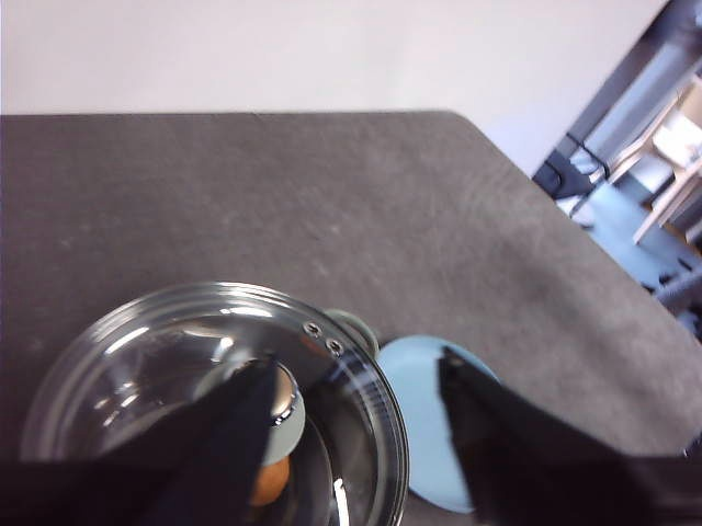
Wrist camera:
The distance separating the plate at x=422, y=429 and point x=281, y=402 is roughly 29.3 centimeters.
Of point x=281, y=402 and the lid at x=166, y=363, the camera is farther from the lid at x=166, y=363.
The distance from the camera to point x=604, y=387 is 70.9 centimeters.
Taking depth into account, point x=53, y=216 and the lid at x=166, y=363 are 28.1 centimeters apart.
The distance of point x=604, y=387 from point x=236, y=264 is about 53.7 centimeters.
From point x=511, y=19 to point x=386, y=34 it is 32.4 centimeters.
